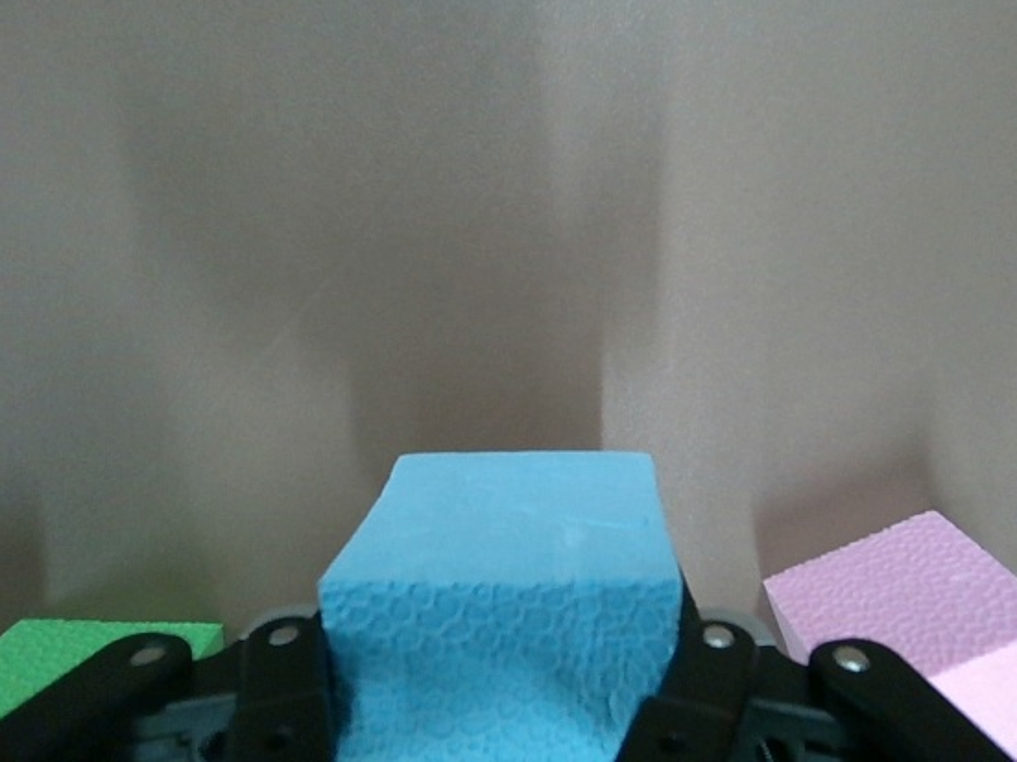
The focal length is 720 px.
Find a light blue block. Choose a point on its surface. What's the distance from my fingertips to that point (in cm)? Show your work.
Where the fingertips would meet: pixel (520, 597), depth ~ 16.4 cm
Light blue block: pixel (504, 595), depth ~ 11.1 cm
Ahead = object depth - fingertip depth = 11.1 - 16.4 = -5.3 cm
Right of the fingertips ~ 0.1 cm
Down from the fingertips ~ -2.1 cm
Distance = sqrt(ahead**2 + right**2 + down**2) = sqrt((-5.3)**2 + 0.1**2 + (-2.1)**2) = 5.7 cm
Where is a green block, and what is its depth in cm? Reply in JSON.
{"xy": [32, 652], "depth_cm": 20.3}
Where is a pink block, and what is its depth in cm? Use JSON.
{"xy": [914, 587], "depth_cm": 20.1}
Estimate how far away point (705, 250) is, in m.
0.207
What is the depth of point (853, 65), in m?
0.200
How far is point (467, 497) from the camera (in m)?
0.141
